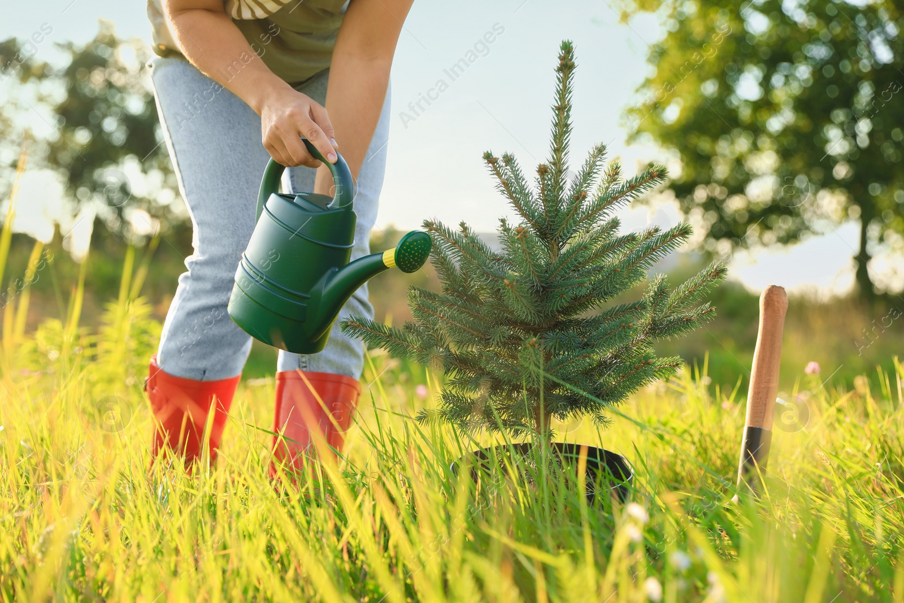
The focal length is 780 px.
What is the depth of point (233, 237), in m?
1.424
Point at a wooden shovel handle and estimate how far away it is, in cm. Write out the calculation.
Location: (766, 357)
Endpoints: (757, 426), (776, 286)
Size in the image = √((776 − 757)² + (426 − 286)²) = 141 px
Actual size ≈ 24.0 cm
Depth = focal length × actual size ÷ size in the image = 780 × 24.0 ÷ 141 = 132.8 cm
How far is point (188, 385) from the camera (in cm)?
147.8
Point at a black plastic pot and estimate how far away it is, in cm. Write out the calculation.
Location: (567, 456)
Endpoints: (455, 462), (632, 474)
Size in the image = √((632 − 455)² + (474 − 462)²) = 177 px
Actual size ≈ 29.1 cm
Depth = focal length × actual size ÷ size in the image = 780 × 29.1 ÷ 177 = 128.2 cm
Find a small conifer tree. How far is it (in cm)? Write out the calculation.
Location: (546, 296)
Endpoints: (429, 419), (660, 166)
Size in the image = √((660 − 429)² + (419 − 166)²) = 343 px
Actual size ≈ 56.6 cm
Depth = focal length × actual size ÷ size in the image = 780 × 56.6 ÷ 343 = 128.7 cm
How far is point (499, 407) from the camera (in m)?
1.314
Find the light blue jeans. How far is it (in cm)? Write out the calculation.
Location: (229, 223)
Endpoints: (224, 87), (239, 370)
Size in the image = √((239 − 224)² + (370 − 87)²) = 283 px
Actual size ≈ 53.2 cm
Depth = focal length × actual size ÷ size in the image = 780 × 53.2 ÷ 283 = 146.6 cm
